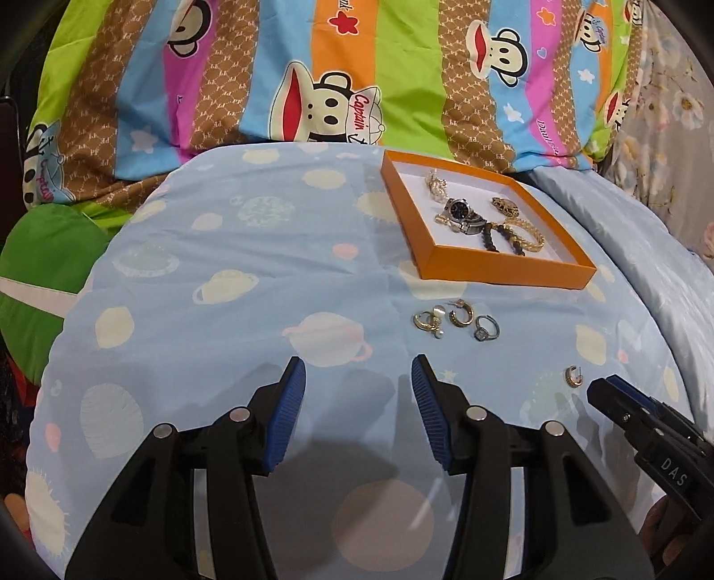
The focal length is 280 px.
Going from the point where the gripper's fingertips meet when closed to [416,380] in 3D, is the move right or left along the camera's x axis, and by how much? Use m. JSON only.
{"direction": "right", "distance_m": 0.025}

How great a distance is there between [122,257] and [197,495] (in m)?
0.197

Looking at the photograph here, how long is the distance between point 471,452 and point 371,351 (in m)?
0.096

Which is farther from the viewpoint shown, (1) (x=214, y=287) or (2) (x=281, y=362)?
(1) (x=214, y=287)

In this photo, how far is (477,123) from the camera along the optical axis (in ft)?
1.553

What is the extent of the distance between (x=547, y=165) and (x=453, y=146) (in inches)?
9.66

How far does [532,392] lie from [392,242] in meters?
0.160

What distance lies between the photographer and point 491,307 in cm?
18.9

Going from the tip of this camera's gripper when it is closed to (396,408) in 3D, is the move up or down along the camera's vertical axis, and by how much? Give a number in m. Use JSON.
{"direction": "down", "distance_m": 0.026}

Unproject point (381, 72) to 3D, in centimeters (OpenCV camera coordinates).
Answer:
(4.9, -42.3, 41.0)

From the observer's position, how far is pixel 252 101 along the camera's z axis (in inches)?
15.52

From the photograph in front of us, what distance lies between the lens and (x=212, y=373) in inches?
5.01

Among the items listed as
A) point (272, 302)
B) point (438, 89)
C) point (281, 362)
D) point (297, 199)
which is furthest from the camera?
point (438, 89)

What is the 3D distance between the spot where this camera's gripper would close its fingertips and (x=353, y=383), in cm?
1.6

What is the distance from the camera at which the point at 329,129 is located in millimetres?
417

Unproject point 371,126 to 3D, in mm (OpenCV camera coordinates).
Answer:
(28, -308, 453)

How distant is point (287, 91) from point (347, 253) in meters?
0.397

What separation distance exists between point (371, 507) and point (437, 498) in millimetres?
32

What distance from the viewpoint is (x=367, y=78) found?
41.2cm

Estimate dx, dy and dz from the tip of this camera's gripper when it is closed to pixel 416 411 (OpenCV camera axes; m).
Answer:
(0.031, 0.029, 0.000)

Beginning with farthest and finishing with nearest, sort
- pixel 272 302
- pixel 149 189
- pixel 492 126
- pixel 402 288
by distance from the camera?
pixel 492 126, pixel 149 189, pixel 402 288, pixel 272 302

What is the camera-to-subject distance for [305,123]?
1.372 ft

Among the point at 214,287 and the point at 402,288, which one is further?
the point at 402,288

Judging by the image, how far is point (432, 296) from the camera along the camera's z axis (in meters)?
0.188

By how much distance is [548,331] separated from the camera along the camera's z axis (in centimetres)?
17.9

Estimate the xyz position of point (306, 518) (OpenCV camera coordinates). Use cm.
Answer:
(-2.2, 9.9, 8.7)

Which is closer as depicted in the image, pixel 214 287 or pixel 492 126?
pixel 214 287
